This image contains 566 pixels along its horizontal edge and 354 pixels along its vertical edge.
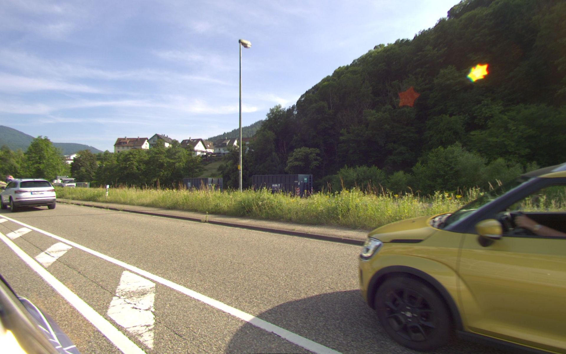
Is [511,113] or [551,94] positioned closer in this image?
[511,113]

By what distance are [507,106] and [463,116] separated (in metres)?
10.7

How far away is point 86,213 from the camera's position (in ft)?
46.4

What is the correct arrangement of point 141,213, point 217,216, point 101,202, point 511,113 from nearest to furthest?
point 217,216
point 141,213
point 101,202
point 511,113

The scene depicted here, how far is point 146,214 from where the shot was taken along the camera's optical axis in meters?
12.5

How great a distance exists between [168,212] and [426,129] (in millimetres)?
79684

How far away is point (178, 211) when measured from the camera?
42.7 ft

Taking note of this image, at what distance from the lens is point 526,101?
69.0 m

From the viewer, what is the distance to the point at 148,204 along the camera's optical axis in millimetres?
15461

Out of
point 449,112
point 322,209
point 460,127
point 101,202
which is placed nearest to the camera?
point 322,209

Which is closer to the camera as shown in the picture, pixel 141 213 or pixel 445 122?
pixel 141 213

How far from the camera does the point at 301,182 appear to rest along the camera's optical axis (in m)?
30.9

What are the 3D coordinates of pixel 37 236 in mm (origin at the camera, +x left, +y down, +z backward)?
(6662, 1619, -8143)

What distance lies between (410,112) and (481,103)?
16.1m

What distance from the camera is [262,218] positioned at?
9933 millimetres

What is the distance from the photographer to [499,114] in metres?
59.8

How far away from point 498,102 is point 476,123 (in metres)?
8.38

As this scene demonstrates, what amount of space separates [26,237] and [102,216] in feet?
15.2

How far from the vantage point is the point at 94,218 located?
39.0 ft

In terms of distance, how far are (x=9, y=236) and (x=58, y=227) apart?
1352 mm

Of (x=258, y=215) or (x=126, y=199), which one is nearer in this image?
(x=258, y=215)

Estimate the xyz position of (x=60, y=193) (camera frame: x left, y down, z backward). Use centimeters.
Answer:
(1100, 88, -1484)

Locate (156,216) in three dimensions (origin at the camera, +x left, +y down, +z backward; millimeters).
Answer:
(4898, 1600, -11813)
